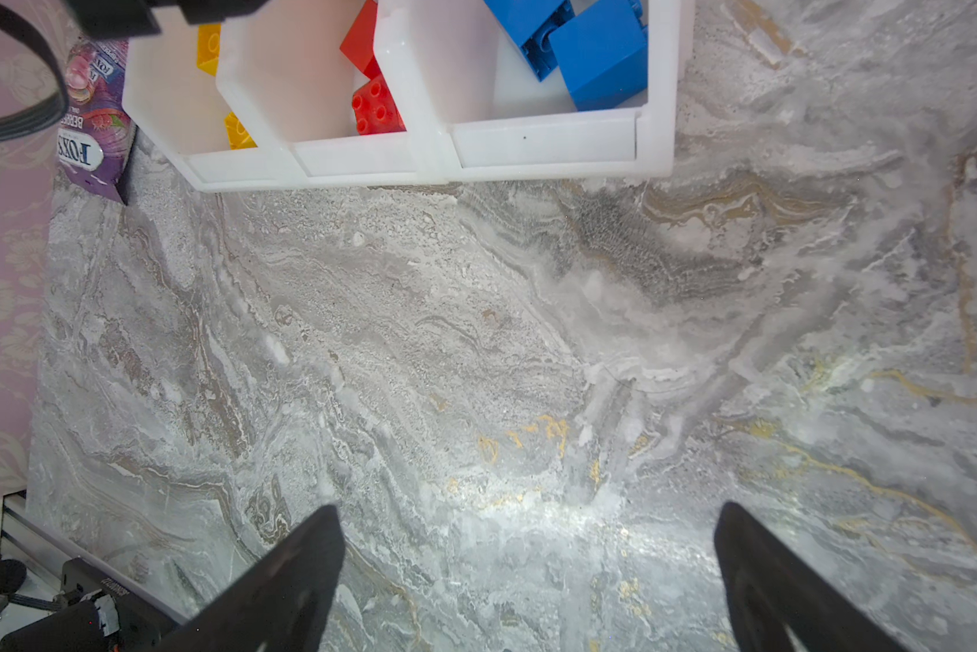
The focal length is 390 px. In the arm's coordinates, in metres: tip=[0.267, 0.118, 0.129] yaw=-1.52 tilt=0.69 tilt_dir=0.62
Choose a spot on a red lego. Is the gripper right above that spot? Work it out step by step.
Red lego: pixel (374, 107)
Spot straight below the gripper: (614, 429)
Gap right in the picture ≈ -0.144 m
Gap up in the picture ≈ 0.186 m
Picture right, in the arm's axes = (cos(yaw), sin(yaw)) = (cos(-1.52), sin(-1.52)) = (0.051, -0.999)
Picture up, in the arm's axes = (-sin(yaw), cos(yaw)) = (0.999, 0.051)
Move = gap right · picture right + gap up · picture up = -0.144 · (0.051, -0.999) + 0.186 · (0.999, 0.051) = (0.178, 0.153) m
Goal = tip + move = (0.267, 0.118) + (0.178, 0.153) = (0.445, 0.271) m
Length of the move = √(0.178² + 0.153²) = 0.235 m
Lined up (within 0.02 m)? 0.235 ≥ 0.02, so no
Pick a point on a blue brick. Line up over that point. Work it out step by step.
Blue brick: pixel (528, 3)
Spot straight below the gripper: (614, 429)
Gap right in the picture ≈ -0.029 m
Gap up in the picture ≈ 0.200 m
Picture right, in the arm's axes = (cos(yaw), sin(yaw)) = (cos(-1.52), sin(-1.52)) = (0.051, -0.999)
Picture up, in the arm's axes = (-sin(yaw), cos(yaw)) = (0.999, 0.051)
Move = gap right · picture right + gap up · picture up = -0.029 · (0.051, -0.999) + 0.200 · (0.999, 0.051) = (0.198, 0.039) m
Goal = tip + move = (0.267, 0.118) + (0.198, 0.039) = (0.465, 0.157) m
Length of the move = √(0.198² + 0.039²) = 0.202 m
Lined up already (within 0.02 m)? 0.202 ≥ 0.02, so no
